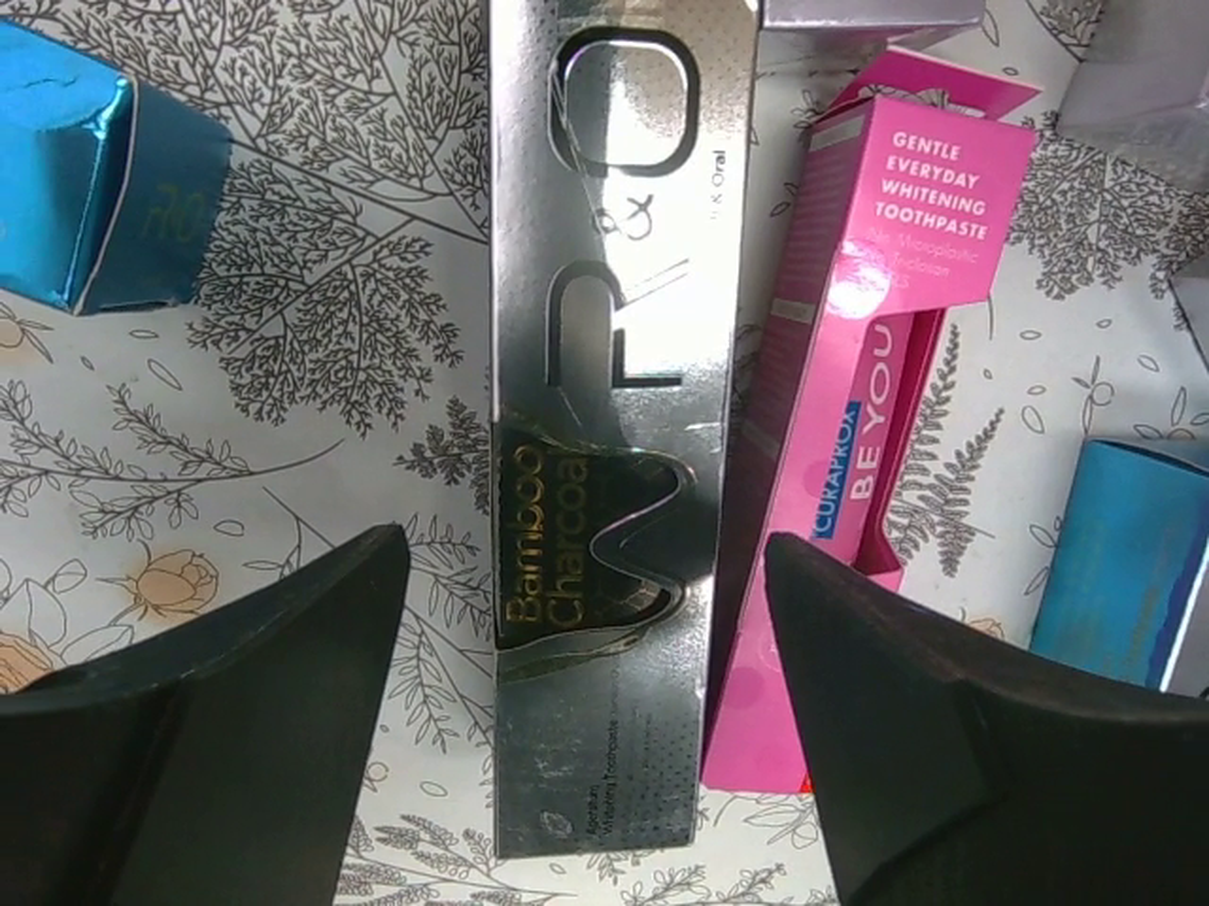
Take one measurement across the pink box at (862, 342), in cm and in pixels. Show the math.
Real size ≈ 16.7 cm
Edge pixels: (730, 790), (945, 62)
Apparent size = sqrt((945 - 730)^2 + (790 - 62)^2) = 759 px
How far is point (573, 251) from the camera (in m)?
0.131
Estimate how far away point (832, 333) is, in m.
0.151
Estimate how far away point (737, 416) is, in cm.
18.6
